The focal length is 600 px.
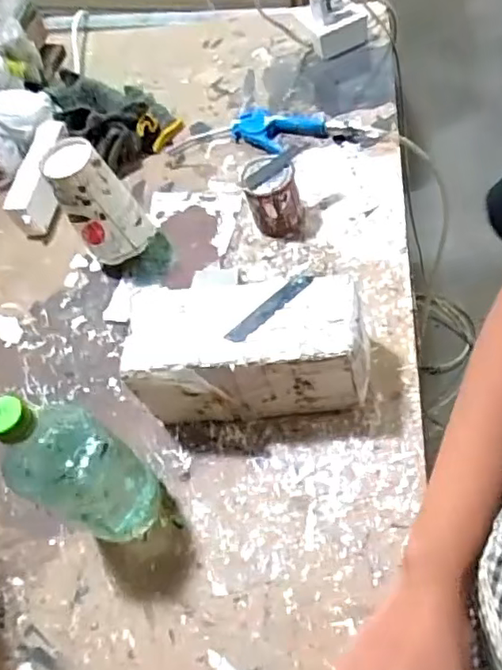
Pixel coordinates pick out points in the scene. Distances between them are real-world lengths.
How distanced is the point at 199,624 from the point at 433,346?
3.890 feet

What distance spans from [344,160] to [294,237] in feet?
0.502

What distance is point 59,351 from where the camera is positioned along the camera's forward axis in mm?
774

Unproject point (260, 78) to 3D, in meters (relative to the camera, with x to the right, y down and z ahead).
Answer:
(0.027, -0.411, 1.032)

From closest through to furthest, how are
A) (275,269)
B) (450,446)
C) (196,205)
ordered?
1. (450,446)
2. (275,269)
3. (196,205)

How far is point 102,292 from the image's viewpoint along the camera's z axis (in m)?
0.810

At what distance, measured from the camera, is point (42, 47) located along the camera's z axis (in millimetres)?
1277

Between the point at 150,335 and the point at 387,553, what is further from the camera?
the point at 150,335

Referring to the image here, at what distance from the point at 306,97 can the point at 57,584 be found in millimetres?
756

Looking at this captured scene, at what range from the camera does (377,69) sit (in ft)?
3.121

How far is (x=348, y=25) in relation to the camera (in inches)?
39.09

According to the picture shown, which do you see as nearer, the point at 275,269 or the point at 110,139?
the point at 275,269

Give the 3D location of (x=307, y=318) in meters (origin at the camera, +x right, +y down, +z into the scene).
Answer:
(0.056, -0.014, 0.565)

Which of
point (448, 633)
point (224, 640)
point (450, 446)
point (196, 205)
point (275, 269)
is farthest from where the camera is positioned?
point (196, 205)

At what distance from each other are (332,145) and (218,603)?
62.8 centimetres

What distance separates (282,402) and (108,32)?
939mm

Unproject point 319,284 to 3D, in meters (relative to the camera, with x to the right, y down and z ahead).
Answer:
(0.070, -0.047, 0.583)

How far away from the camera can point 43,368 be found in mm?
764

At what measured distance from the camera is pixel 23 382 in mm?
758

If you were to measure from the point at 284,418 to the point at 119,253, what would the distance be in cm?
31.8

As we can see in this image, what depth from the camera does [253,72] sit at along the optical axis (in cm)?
104.2

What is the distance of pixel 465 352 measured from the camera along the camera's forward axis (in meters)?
1.542

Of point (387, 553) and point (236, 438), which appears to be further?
point (236, 438)
